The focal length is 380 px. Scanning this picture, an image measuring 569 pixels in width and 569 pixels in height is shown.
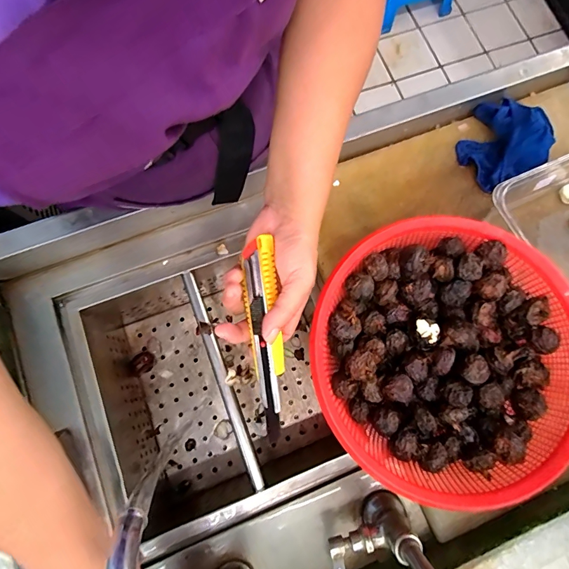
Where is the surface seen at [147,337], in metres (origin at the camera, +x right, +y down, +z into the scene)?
(-0.234, 0.091, 0.652)

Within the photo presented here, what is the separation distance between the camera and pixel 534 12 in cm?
147.6

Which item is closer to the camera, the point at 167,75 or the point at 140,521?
the point at 167,75

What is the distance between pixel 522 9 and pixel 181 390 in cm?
190.6

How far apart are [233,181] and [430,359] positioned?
0.292 metres

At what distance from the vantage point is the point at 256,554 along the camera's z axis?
43.9cm

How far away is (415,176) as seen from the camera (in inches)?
21.11

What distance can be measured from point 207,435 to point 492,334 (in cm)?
45.4

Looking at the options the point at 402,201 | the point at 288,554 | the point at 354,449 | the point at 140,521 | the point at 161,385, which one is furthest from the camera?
the point at 161,385

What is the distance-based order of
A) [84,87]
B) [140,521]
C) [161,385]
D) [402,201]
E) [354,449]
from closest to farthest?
[84,87]
[140,521]
[354,449]
[402,201]
[161,385]

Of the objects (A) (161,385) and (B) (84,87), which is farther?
(A) (161,385)

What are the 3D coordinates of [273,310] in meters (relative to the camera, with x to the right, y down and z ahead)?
(-0.009, 0.021, 0.307)

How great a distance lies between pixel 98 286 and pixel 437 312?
0.442m

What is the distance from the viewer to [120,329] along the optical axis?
2.129 feet

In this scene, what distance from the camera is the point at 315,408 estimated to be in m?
0.626

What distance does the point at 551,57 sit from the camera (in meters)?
0.535

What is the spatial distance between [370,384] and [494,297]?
0.544ft

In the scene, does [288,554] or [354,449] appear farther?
[288,554]

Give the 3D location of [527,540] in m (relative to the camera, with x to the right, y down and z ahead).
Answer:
(0.246, 0.259, 0.370)

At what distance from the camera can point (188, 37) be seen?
203mm

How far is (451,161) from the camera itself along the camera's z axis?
21.37 inches

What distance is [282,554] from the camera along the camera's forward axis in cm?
44.1

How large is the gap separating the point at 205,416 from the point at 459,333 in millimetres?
429
